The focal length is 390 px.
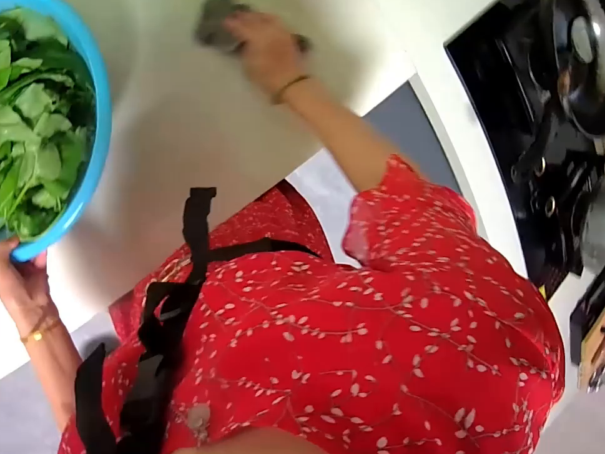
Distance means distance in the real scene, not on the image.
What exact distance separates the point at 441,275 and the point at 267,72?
37.5 centimetres

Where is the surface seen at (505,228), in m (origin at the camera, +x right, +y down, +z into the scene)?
(0.442, 0.016, 0.744)

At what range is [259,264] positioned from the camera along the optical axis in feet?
0.83

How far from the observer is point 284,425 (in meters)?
0.15

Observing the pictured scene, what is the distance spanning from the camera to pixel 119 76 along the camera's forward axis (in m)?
0.46

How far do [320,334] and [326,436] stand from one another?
5.0 cm

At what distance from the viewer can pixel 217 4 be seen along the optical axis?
1.516 ft

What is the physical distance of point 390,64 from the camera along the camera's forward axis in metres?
0.60

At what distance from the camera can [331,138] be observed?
0.43m

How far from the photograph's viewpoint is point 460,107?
0.66 m

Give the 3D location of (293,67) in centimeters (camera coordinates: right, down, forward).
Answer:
(-0.5, -20.8, 47.9)

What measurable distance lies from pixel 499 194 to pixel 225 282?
66.8cm

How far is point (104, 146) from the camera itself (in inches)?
13.59

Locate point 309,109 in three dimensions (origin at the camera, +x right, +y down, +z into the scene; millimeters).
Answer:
(11, -136, 439)

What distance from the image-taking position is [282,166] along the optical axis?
0.58 metres
